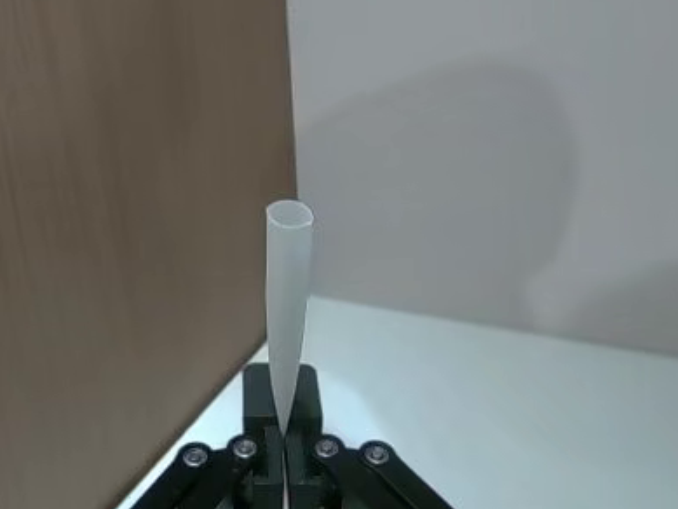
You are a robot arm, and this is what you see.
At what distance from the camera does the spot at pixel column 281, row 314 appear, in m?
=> 0.148 metres
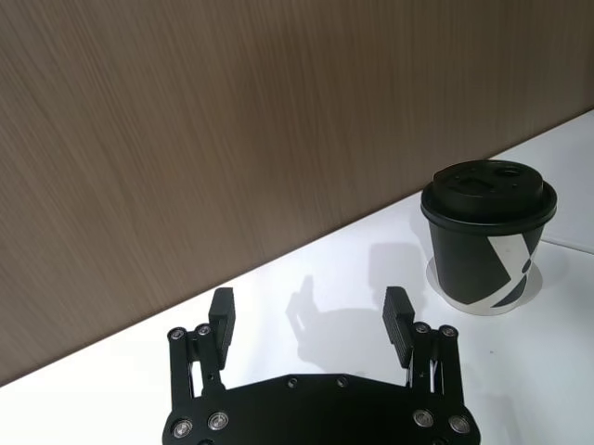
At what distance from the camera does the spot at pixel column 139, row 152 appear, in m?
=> 0.315 metres
